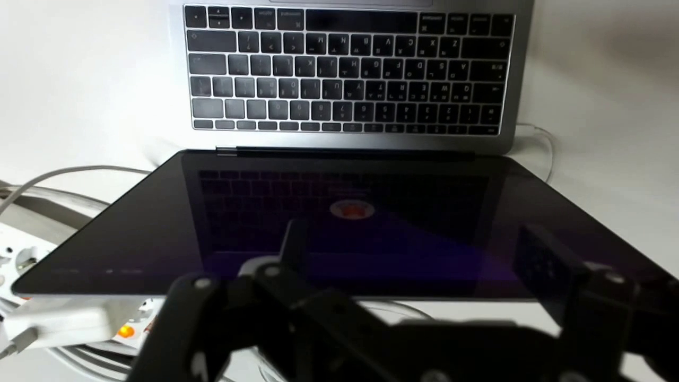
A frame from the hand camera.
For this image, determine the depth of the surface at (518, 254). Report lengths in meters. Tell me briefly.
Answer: Close to 0.159 m.
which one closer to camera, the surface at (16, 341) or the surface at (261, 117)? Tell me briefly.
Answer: Should be the surface at (16, 341).
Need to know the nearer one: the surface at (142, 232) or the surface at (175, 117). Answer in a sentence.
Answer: The nearer one is the surface at (142, 232).
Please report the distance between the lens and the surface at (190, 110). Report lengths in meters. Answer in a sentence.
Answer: I'd say 0.346 m.
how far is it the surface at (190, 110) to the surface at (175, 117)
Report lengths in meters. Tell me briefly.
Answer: Estimated: 0.016 m.
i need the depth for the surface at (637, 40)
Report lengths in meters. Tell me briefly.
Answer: Approximately 0.341 m.
